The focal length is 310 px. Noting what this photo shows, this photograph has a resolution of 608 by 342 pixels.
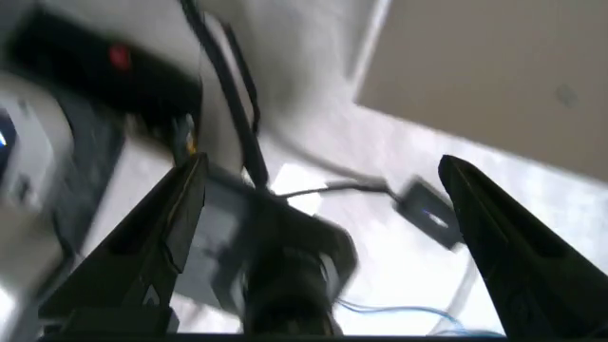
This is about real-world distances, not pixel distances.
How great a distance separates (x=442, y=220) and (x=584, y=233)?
51.6 centimetres

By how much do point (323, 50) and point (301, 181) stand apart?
1.121 feet

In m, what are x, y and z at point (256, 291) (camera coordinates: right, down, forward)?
(-0.049, 0.127, 0.332)

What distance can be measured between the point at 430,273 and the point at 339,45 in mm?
745

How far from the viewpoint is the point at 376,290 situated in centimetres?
100.1

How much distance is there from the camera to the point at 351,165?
85.3 cm

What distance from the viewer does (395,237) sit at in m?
0.940

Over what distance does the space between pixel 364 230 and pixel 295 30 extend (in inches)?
22.62

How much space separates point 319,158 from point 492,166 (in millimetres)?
497

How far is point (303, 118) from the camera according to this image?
79.2 cm

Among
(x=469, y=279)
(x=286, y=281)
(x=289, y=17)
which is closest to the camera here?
(x=286, y=281)

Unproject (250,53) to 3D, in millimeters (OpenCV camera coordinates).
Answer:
(-123, -274, 726)

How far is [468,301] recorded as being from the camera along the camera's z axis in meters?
1.039

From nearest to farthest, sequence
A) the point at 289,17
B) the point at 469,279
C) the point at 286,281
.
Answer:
1. the point at 286,281
2. the point at 289,17
3. the point at 469,279

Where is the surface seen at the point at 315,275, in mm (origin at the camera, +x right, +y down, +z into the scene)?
(14, 116, 348)

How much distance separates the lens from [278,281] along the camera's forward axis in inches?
12.97

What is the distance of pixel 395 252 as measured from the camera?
37.74 inches

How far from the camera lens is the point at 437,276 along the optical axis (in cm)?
99.9

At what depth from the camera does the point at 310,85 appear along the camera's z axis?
762 mm

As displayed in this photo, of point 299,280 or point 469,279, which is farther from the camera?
point 469,279

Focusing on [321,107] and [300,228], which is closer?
[300,228]

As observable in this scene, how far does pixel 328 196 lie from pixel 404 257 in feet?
1.063

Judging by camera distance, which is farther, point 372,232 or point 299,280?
point 372,232
